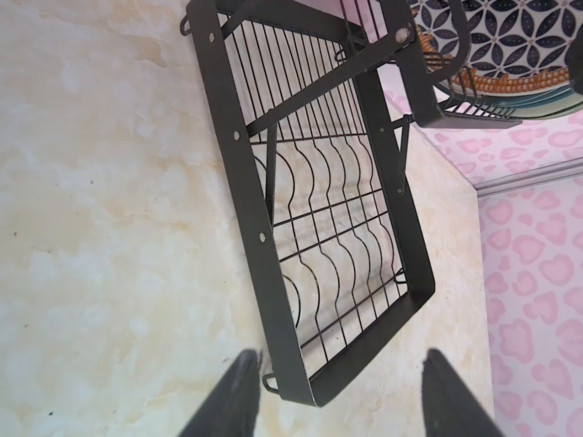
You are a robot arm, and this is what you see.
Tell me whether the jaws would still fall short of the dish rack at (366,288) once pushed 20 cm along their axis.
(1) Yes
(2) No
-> (1) Yes
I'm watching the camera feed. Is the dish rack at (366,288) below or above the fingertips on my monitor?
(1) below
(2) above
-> (2) above
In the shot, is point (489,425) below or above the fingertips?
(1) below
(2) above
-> (1) below
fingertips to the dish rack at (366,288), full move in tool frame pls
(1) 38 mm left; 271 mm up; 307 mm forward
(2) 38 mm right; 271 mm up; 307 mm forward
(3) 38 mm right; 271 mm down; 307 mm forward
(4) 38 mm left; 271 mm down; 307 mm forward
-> (3) 38 mm right; 271 mm down; 307 mm forward
